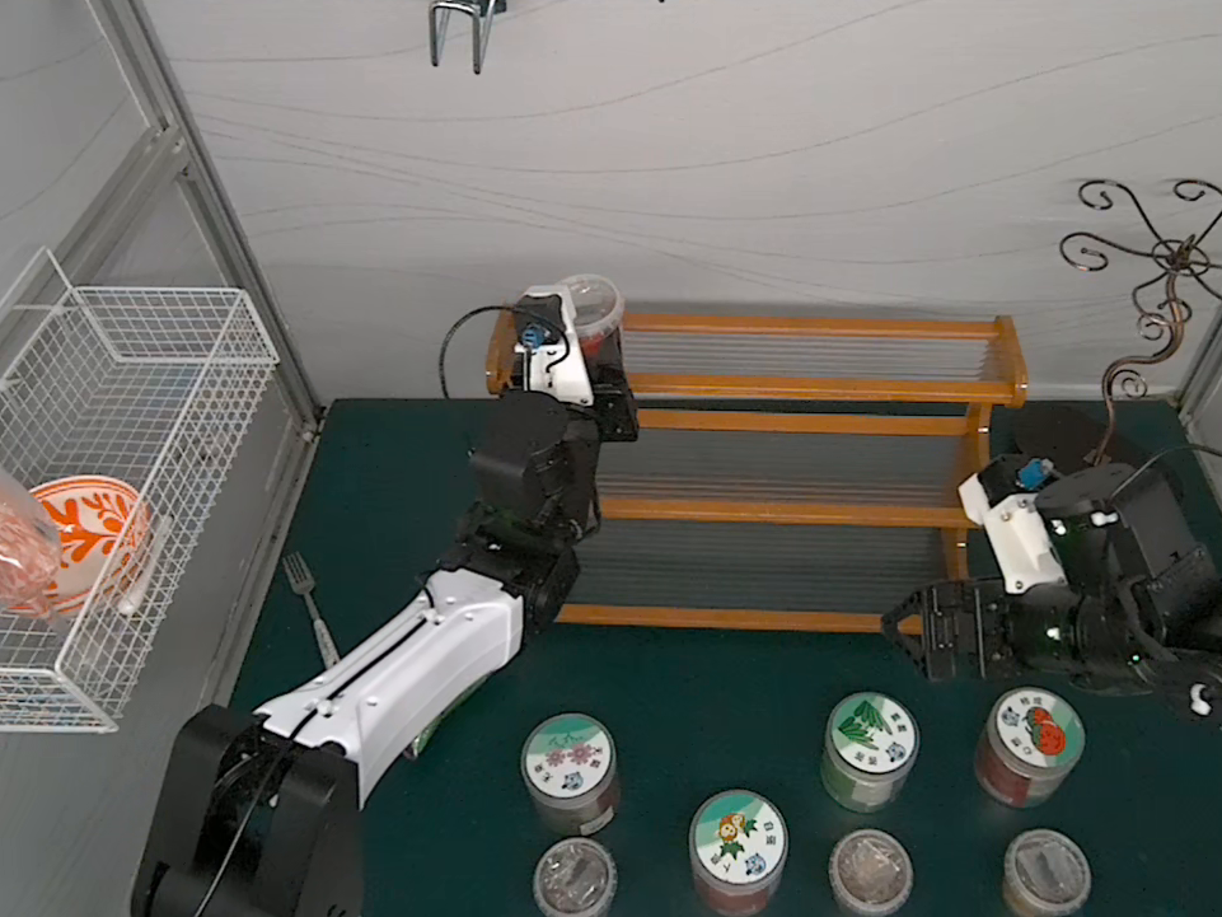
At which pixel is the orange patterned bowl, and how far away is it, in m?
(104, 525), 0.692 m
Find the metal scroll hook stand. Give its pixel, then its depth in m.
(1185, 266), 0.930 m
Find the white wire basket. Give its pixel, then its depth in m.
(5, 564), 0.567 m
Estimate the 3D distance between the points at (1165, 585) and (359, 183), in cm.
91.6
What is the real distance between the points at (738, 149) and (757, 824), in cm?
68.0
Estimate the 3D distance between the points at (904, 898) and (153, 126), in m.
1.027
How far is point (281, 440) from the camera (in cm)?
123.5
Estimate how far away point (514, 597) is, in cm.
61.3
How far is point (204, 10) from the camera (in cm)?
88.3
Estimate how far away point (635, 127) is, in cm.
96.5
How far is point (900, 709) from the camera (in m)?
0.872
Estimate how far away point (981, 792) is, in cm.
90.4
